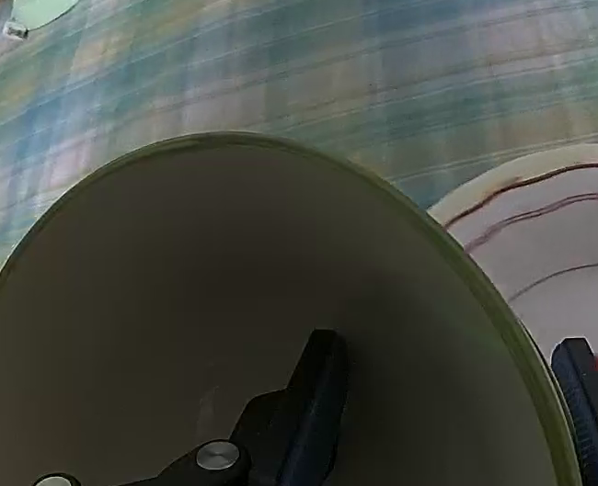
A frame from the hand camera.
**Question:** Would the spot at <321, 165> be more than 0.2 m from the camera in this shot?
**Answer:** no

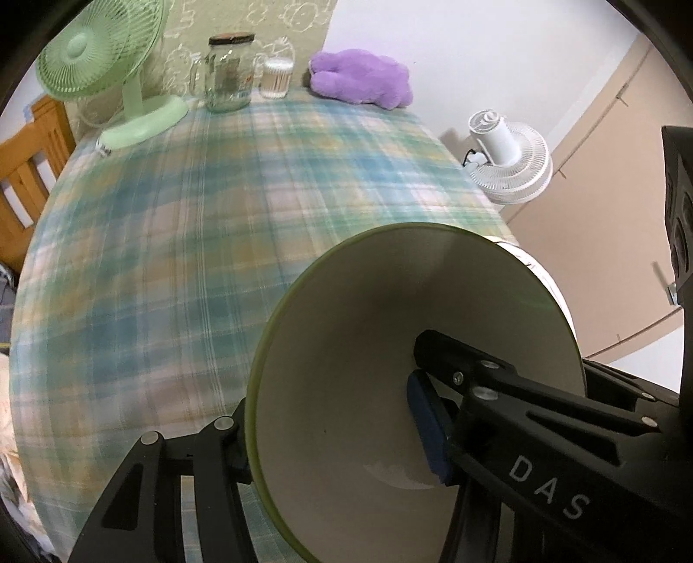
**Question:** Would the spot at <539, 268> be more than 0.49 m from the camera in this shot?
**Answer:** no

